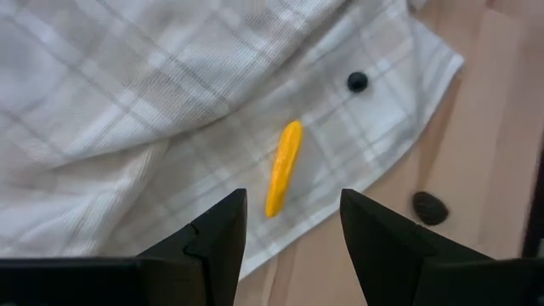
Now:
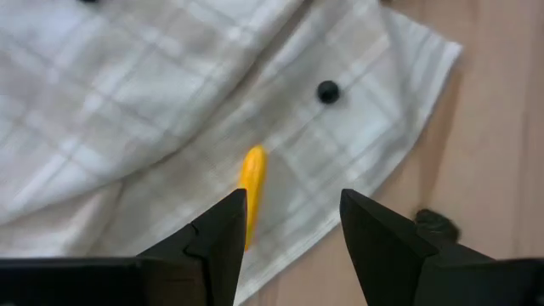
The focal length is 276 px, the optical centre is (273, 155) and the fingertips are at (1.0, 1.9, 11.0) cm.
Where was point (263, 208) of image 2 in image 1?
[294, 178]
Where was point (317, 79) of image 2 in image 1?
[349, 69]
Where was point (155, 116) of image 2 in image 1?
[212, 80]
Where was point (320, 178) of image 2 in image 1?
[343, 156]
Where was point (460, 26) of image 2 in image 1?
[464, 40]
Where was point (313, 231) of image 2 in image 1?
[331, 202]
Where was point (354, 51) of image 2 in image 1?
[382, 48]
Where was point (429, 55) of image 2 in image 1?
[439, 62]
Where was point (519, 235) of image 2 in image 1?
[491, 220]
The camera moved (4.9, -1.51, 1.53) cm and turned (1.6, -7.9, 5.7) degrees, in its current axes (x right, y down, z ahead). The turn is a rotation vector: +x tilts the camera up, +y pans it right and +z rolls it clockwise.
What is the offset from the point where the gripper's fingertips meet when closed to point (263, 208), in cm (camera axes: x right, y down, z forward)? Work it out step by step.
Same point in image 1: (294, 178)
Lens distortion: small
Corrected for the turn = (294, 178) rotated by (-1.6, 7.9, -5.7) degrees = (336, 182)
Shift in x = 336 - 263 = 73 px
Pixels from centre = 336 - 273 = 63 px
Depth = (focal length × move right - pixels from centre × move ahead) / shift = (276 × 4.9 - 63 × 1.53) / 73 = (1352.4 - 96.39) / 73 = 1256.01 / 73 = 17.2 cm
Right of the camera = (x - centre x) × depth / focal length = (263 - 273) × 17.2 / 276 = -0.6 cm
Down from the camera = (y - centre y) × depth / focal length = (208 - 155) × 17.2 / 276 = 3.3 cm
From the fingertips = (right, down, depth) - fingertips = (-0.6, 3.3, 17.2) - (1.0, 1.9, 11.0) = (-1.6, 1.4, 6.2) cm
Between the fingers? no
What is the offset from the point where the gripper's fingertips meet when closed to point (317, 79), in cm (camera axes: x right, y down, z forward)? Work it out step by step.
Same point in image 1: (349, 69)
Lens distortion: small
Corrected for the turn = (349, 69) rotated by (-1.6, 7.9, -5.7) degrees = (382, 64)
Shift in x = 382 - 317 = 65 px
Pixels from centre = 382 - 273 = 109 px
Depth = (focal length × move right - pixels from centre × move ahead) / shift = (276 × 4.9 - 109 × 1.53) / 65 = (1352.4 - 166.77) / 65 = 1185.63 / 65 = 18.2 cm
Right of the camera = (x - centre x) × depth / focal length = (317 - 273) × 18.2 / 276 = 2.9 cm
Down from the camera = (y - centre y) × depth / focal length = (79 - 155) × 18.2 / 276 = -5.0 cm
From the fingertips = (right, down, depth) - fingertips = (2.9, -5.0, 18.2) - (1.0, 1.9, 11.0) = (1.9, -6.9, 7.2) cm
Between the fingers? no
